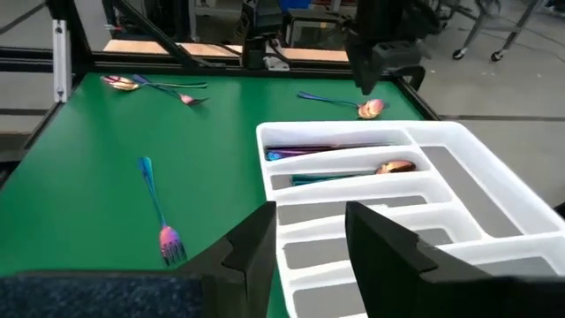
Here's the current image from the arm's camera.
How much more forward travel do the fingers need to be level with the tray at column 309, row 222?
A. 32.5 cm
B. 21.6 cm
B. 21.6 cm
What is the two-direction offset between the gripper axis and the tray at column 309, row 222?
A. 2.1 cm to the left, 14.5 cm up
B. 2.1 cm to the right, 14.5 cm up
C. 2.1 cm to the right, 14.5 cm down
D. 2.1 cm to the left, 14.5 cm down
C. 2.1 cm to the right, 14.5 cm down
